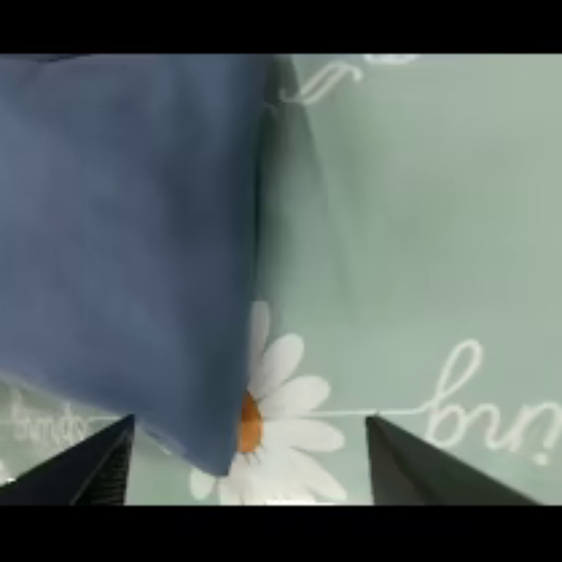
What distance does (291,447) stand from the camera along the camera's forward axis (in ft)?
0.89

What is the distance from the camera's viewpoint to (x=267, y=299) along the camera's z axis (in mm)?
255

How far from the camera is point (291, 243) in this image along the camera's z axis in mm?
240

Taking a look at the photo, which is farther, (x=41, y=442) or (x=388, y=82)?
(x=41, y=442)

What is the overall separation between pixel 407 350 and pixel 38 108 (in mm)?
167

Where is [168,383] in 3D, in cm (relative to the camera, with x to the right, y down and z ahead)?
(-4.7, 4.2, 25.0)

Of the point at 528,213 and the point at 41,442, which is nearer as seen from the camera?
the point at 528,213

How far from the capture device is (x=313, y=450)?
0.861 feet

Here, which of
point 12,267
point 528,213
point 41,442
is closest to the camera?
point 528,213

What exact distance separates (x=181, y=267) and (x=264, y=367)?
0.06 metres

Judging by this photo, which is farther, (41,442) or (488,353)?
(41,442)

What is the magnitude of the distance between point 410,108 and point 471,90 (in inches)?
0.77

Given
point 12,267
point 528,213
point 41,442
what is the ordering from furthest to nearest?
point 41,442
point 12,267
point 528,213

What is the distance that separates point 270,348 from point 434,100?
11.9cm

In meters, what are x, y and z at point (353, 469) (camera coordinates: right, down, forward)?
(0.030, 0.077, 0.252)

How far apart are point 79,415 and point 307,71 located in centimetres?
24.8

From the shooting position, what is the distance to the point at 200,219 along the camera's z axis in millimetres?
231

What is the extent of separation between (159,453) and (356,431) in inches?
5.25

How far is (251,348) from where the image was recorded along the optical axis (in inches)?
10.60

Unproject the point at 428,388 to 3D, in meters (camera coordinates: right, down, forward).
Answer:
(0.052, 0.038, 0.220)

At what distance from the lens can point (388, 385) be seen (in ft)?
0.76

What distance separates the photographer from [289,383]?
0.856 feet

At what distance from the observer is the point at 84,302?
25.2cm
